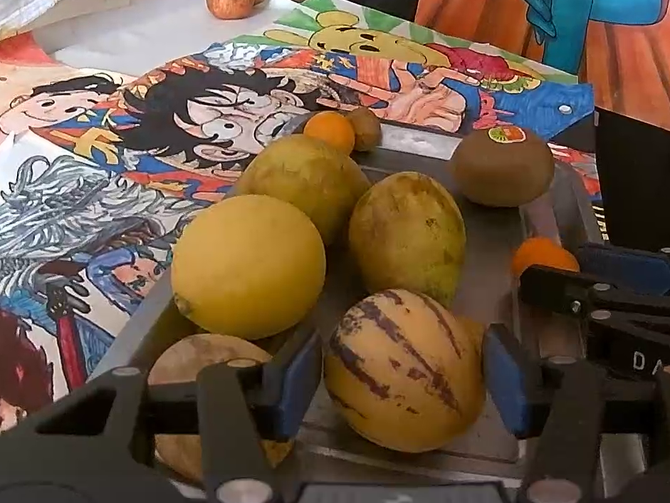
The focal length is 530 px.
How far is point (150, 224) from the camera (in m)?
0.235
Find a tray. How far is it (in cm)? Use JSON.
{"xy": [488, 452], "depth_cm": 17.1}
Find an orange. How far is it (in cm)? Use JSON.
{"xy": [543, 252], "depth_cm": 23.5}
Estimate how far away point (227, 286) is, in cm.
17.0
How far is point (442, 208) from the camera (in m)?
0.216
